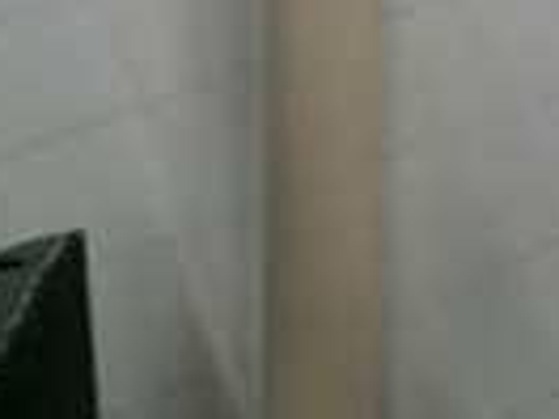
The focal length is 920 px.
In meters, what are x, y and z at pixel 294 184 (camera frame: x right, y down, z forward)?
(0.002, -0.003, 0.128)

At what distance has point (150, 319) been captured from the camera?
12.3 centimetres

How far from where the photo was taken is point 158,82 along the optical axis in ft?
0.432

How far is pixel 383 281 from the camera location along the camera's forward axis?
0.409ft

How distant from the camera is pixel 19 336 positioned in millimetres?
79

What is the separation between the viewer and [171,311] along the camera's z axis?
0.123 metres

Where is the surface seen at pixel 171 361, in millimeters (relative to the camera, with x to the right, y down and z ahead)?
(-14, 20, 122)

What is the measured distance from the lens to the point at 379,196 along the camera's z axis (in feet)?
0.419

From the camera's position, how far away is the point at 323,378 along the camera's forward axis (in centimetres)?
12.0

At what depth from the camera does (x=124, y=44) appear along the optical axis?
133mm

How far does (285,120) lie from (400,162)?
0.017 meters

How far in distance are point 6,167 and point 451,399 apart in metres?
0.069

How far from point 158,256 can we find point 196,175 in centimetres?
1.2

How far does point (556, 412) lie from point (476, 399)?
11mm

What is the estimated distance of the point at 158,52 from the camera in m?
0.133

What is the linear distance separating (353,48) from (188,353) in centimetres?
4.9

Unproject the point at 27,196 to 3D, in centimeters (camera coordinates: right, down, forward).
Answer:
(-3.5, -0.2, 12.7)

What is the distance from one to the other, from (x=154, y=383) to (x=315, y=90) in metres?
0.046
